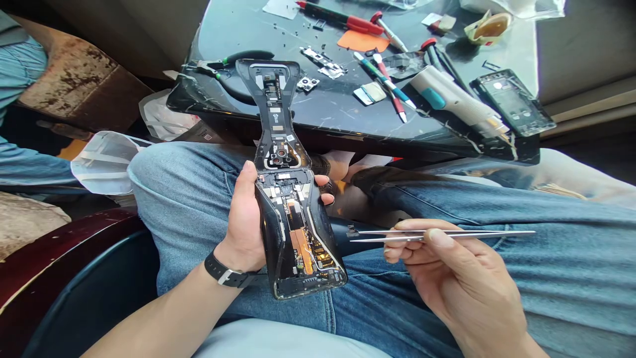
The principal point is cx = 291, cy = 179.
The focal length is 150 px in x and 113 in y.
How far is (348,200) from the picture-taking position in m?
0.823

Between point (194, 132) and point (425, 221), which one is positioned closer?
point (425, 221)

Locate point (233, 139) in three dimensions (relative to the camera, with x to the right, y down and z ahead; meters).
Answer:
(-0.119, -0.108, 0.317)

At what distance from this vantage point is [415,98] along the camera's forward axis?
0.241 metres

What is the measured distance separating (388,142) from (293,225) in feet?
0.702

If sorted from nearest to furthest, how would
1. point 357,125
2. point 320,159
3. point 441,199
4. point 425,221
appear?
point 425,221 → point 357,125 → point 441,199 → point 320,159

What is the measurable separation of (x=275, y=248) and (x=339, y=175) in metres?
0.387

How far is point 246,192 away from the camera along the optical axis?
16.6 centimetres

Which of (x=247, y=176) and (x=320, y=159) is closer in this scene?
(x=247, y=176)

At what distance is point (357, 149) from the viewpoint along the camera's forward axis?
1.494 feet

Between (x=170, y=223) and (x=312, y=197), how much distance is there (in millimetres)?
206

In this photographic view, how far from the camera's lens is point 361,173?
0.444 m

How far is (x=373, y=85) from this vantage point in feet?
0.760

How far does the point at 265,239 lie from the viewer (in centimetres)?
15.9

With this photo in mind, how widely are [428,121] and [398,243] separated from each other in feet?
0.781

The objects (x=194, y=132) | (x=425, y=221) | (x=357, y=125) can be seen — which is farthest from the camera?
(x=194, y=132)

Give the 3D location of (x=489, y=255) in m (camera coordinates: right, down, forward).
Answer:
(0.177, 0.090, 0.139)

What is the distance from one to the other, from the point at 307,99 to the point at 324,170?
26.2 cm

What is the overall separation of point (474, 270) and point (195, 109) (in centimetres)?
37.0

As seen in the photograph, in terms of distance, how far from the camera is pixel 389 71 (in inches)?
9.45

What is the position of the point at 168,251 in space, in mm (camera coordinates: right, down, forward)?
(-177, 137, 222)

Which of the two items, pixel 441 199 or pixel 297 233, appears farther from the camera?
pixel 441 199

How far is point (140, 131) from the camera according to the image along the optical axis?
0.812 metres
